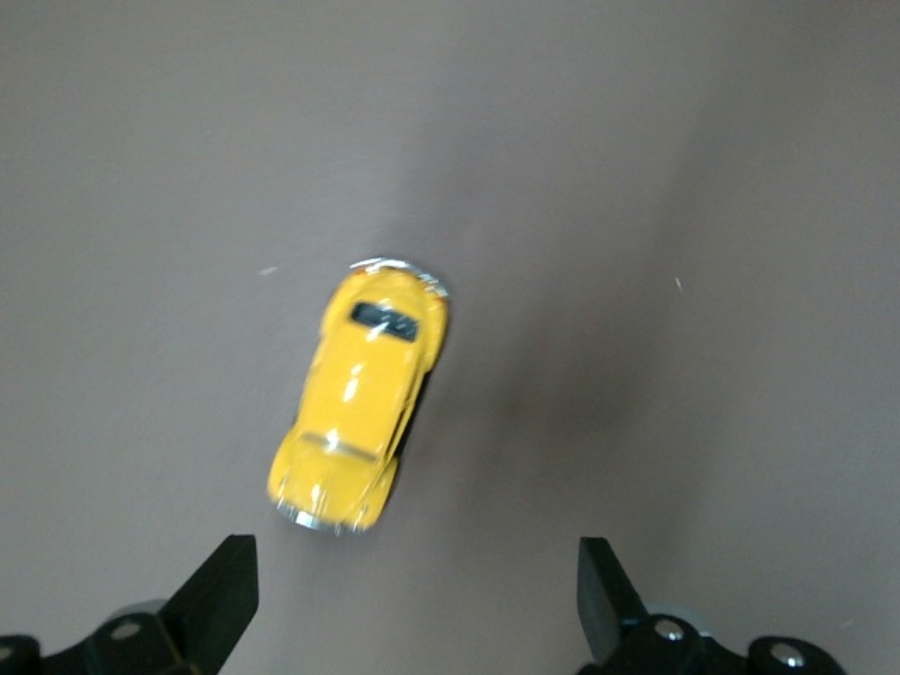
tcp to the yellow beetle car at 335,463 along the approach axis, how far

About 3.6 centimetres

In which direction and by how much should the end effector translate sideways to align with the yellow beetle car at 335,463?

Left 3.3 centimetres

